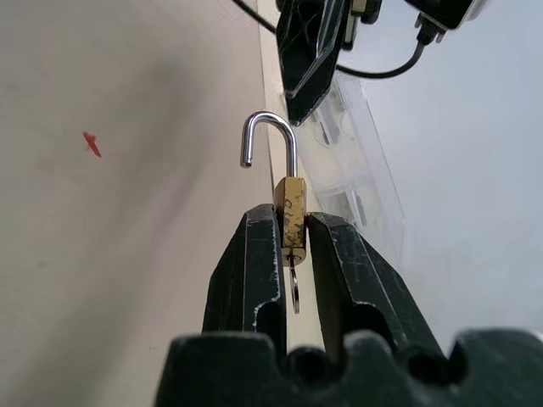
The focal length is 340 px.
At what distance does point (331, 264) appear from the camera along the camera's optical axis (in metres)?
0.071

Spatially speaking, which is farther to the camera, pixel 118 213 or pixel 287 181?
pixel 118 213

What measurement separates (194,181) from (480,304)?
0.556 meters

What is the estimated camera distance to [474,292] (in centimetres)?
58.0

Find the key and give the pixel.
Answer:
[294,288]

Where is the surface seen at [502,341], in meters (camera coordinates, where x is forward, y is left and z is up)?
(0.050, -0.035, -0.021)

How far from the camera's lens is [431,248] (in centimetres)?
64.0

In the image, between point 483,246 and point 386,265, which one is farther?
point 483,246

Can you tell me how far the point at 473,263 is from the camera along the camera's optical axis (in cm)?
60.3

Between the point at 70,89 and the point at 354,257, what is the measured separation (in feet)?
0.641

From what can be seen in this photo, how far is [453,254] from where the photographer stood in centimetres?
62.1

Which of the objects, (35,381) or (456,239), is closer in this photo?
(35,381)

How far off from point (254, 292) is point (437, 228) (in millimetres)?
671

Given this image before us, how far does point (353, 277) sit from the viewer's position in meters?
0.065

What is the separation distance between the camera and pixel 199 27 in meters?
0.341

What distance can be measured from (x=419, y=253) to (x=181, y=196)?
1.784 feet

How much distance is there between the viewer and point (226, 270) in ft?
0.225

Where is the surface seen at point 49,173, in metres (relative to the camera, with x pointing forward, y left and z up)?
(0.165, 0.111, 0.014)
